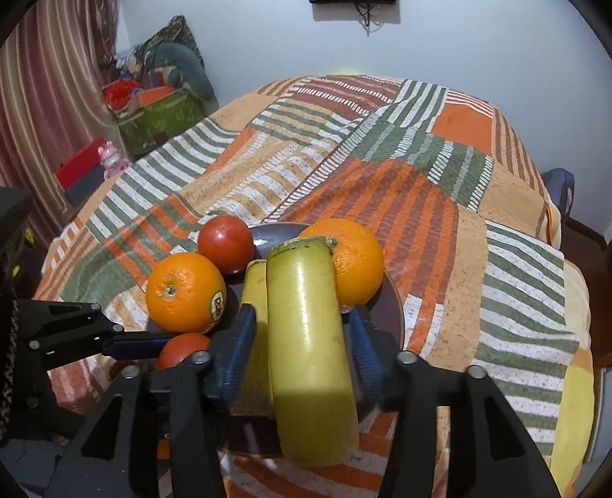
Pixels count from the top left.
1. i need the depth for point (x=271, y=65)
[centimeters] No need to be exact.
105 centimeters
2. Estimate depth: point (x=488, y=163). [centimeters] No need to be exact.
27 centimeters
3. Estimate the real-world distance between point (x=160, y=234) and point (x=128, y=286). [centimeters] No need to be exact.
8 centimeters
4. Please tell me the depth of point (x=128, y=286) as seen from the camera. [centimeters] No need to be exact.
20 centimeters
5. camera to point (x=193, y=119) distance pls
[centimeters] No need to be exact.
129 centimeters
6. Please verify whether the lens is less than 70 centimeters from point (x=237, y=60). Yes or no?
no
